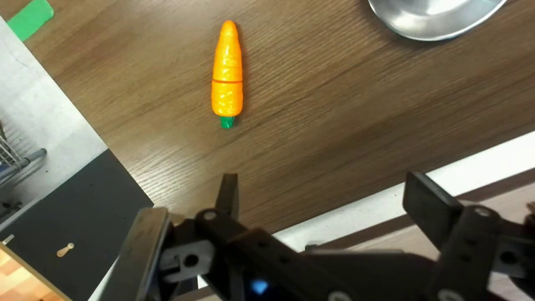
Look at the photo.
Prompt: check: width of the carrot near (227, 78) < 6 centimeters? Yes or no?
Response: yes

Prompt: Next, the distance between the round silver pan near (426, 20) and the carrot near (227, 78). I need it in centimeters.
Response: about 20.2 centimeters

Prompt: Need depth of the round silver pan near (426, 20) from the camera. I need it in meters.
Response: about 0.295 meters

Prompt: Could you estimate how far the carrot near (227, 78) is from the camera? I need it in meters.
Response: about 0.319 meters

